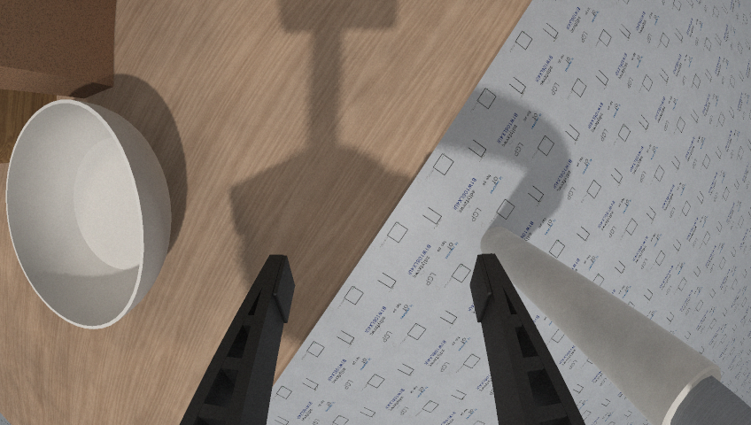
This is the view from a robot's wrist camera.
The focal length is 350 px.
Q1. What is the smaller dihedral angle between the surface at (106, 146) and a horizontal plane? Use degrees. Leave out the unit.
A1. 0

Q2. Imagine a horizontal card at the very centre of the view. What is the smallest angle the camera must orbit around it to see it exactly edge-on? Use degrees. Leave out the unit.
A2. 80

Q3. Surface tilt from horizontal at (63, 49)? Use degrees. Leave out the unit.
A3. 90

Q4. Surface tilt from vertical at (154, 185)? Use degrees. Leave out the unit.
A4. 7

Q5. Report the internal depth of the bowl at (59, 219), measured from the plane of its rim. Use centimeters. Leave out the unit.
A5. 5

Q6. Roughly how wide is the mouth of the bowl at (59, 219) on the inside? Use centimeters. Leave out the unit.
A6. 12

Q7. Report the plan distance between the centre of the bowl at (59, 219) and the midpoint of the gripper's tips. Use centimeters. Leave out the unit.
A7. 17

